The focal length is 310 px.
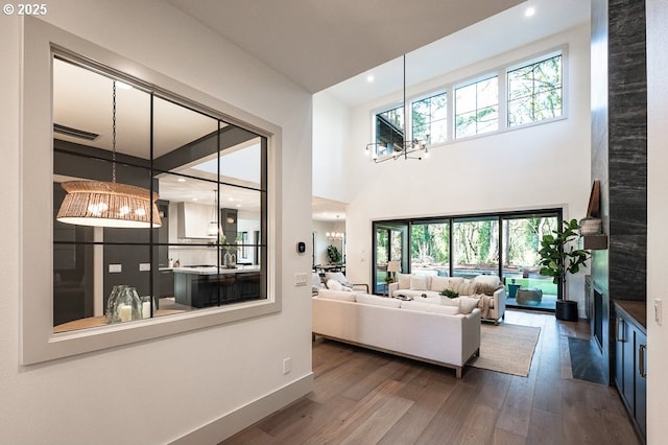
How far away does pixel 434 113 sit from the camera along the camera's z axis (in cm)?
882

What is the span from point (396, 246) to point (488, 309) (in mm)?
3854

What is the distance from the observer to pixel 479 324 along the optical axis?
13.5ft

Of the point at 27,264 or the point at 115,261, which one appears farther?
the point at 115,261

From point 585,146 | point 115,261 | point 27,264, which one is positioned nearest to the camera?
point 27,264

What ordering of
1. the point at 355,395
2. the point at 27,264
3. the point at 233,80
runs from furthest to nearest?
the point at 355,395 → the point at 233,80 → the point at 27,264

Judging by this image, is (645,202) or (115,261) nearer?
(115,261)

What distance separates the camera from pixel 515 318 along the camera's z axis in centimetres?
652

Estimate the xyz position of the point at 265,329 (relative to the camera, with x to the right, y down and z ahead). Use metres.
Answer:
(-0.58, 0.91, 2.66)

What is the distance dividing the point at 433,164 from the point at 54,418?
8500 millimetres

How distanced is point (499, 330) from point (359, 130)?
707 centimetres

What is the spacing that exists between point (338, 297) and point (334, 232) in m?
11.7

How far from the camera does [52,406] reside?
60.8 inches

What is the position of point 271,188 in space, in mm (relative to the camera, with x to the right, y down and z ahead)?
(-553, -302, 2801)

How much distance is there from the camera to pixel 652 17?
149cm

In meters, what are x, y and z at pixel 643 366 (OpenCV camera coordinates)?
(2.14, 0.99, 2.17)

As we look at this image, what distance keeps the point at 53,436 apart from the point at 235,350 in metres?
1.07

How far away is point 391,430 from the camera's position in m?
2.47

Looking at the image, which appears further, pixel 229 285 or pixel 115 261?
pixel 229 285

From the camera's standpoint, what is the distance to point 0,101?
1.42 m

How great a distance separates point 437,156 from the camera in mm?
8516

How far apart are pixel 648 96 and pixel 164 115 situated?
2824 mm

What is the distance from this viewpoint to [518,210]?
7289 mm
